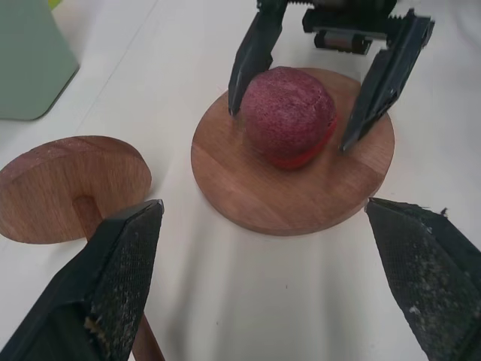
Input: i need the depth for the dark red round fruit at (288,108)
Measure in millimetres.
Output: 161 millimetres.
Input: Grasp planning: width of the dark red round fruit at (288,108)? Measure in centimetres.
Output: 6 centimetres.
